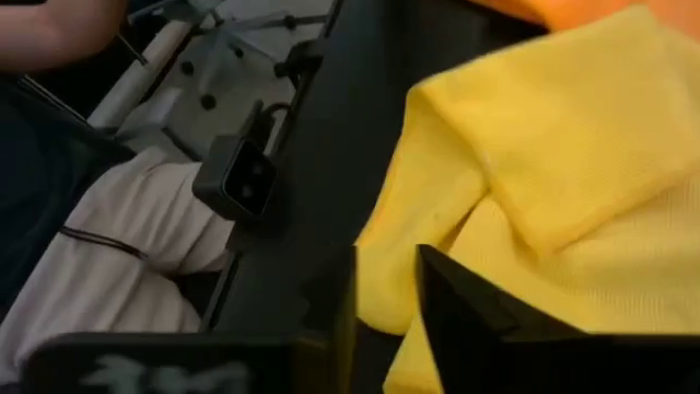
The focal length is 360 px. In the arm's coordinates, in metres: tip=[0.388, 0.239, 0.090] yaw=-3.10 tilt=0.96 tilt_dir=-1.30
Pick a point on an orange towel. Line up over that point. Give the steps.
Orange towel: pixel (567, 20)
Spot straight below the gripper: (428, 326)
Offset right in the image ≈ 0.118 m
Offset up in the image ≈ 0.187 m
Image right, in the arm's axes = (cos(yaw), sin(yaw)) = (cos(-3.10), sin(-3.10)) = (-0.999, -0.042)
Image up, in the arm's axes = (-sin(yaw), cos(yaw)) = (0.042, -0.999)
Move = offset right × image right + offset up × image up = 0.118 × (-0.999, -0.042) + 0.187 × (0.042, -0.999) = (-0.110, -0.192) m
Goal = tip + move = (0.388, 0.239) + (-0.110, -0.192) = (0.278, 0.047) m
Length of the move = √((-0.110)² + (-0.192)²) = 0.221 m
Lined up before moving (within 0.02 m)? 0.221 ≥ 0.02, so no
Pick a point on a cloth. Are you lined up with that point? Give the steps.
Cloth: pixel (543, 184)
Spot straight below the gripper: (428, 326)
Offset right in the image ≈ 0.066 m
Offset up in the image ≈ 0.054 m
Image right, in the arm's axes = (cos(yaw), sin(yaw)) = (cos(-3.10), sin(-3.10)) = (-0.999, -0.042)
Image up, in the arm's axes = (-sin(yaw), cos(yaw)) = (0.042, -0.999)
Move = offset right × image right + offset up × image up = 0.066 × (-0.999, -0.042) + 0.054 × (0.042, -0.999) = (-0.064, -0.057) m
Goal = tip + move = (0.388, 0.239) + (-0.064, -0.057) = (0.324, 0.182) m
Length of the move = √((-0.064)² + (-0.057)²) = 0.086 m
Lined up (within 0.02 m)? 0.086 ≥ 0.02, so no
